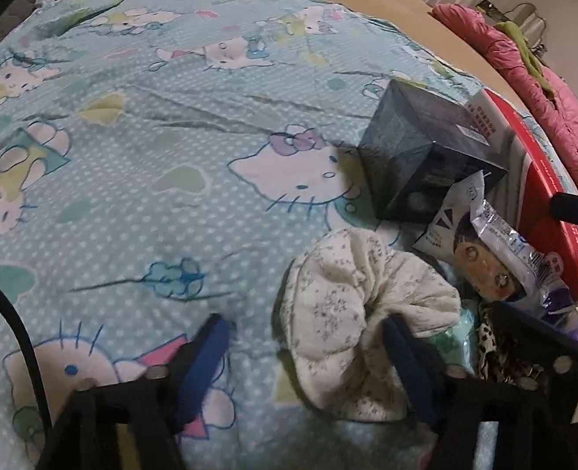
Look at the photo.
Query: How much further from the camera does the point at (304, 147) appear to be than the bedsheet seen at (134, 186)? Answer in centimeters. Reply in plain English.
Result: Just about 4.9cm.
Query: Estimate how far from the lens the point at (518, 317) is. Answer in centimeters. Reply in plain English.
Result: Looks like 7.7cm.
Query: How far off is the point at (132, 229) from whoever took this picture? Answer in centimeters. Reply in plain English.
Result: About 11.8cm.
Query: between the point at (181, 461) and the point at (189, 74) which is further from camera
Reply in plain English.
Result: The farther one is the point at (189, 74).
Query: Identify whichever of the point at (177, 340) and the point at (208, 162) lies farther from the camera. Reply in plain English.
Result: The point at (208, 162) sits farther back.
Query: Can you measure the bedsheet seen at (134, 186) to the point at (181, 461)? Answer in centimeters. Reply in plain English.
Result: Around 13.0cm.
